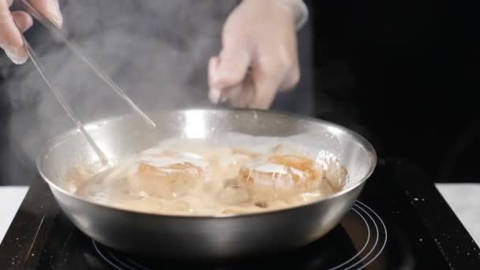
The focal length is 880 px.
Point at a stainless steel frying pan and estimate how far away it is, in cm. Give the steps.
Position in the image: (200, 227)
Edges: (49, 185), (359, 189)
Apparent span = √((359 - 49)² + (189 - 185)²) = 310 px
Real span ≈ 24.5 cm
Depth = focal length · real span / apparent span = 880 · 24.5 / 310 = 69.5 cm
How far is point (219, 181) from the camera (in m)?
0.828
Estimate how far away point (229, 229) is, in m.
0.664
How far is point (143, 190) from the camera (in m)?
0.788
